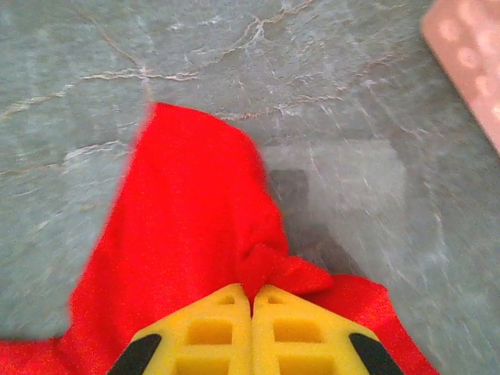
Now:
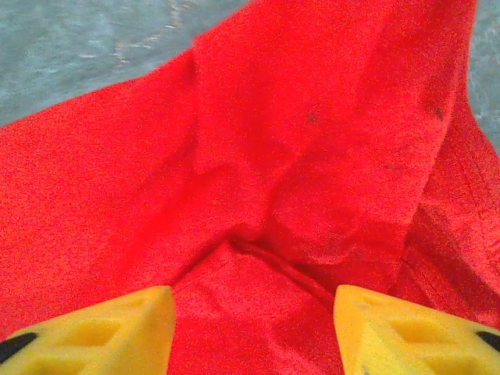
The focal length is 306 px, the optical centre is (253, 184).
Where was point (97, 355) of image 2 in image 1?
on the gripper
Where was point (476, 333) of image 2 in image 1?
on the gripper
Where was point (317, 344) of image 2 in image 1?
out of view
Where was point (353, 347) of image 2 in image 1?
on the gripper
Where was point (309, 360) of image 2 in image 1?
out of view
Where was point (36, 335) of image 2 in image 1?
on the gripper
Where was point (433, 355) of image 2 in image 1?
on the gripper
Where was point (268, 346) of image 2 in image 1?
out of view
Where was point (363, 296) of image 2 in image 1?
on the gripper
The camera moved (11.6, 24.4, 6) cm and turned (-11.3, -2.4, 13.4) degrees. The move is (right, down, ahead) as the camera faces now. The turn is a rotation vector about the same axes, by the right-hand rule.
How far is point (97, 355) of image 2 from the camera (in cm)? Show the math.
Same point in image 1: it moves with the camera, so can't triangulate
Depth by eye ~ 5.7 cm
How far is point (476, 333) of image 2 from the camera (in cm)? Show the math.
Same point in image 1: it moves with the camera, so can't triangulate
Depth by eye ~ 6.3 cm
